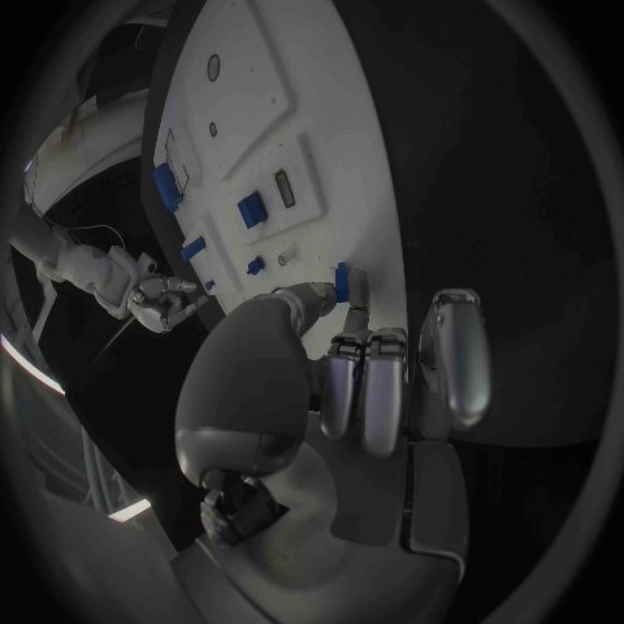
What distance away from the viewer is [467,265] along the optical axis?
0.094m

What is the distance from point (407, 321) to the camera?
14.2 centimetres

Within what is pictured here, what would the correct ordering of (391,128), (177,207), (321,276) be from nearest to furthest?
(391,128) < (321,276) < (177,207)

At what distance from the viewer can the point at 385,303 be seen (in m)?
0.143

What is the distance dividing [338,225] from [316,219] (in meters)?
0.020

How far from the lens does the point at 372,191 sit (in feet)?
0.337

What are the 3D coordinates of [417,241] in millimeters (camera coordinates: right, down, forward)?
(73, -42, 107)

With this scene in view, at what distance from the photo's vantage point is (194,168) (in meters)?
0.163

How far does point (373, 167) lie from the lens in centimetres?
9.3

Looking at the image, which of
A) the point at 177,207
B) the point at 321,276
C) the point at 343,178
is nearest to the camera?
the point at 343,178

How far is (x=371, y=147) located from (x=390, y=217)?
0.128 feet

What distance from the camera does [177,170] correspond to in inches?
6.66

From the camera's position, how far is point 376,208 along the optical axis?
10.8 centimetres

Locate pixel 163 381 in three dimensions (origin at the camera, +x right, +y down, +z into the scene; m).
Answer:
(-0.871, 0.309, 0.771)

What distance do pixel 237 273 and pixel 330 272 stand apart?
15.9 cm

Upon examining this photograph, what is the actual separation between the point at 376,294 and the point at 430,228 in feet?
0.204

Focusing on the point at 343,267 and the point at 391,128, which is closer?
the point at 391,128

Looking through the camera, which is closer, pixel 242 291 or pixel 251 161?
pixel 251 161

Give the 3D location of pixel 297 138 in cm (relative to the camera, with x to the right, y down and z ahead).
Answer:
(-1.2, -9.8, 9.8)

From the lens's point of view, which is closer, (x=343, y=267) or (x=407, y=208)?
(x=407, y=208)

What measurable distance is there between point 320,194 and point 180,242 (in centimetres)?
40.9

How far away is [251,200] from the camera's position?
13.7cm

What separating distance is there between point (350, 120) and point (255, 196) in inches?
3.70
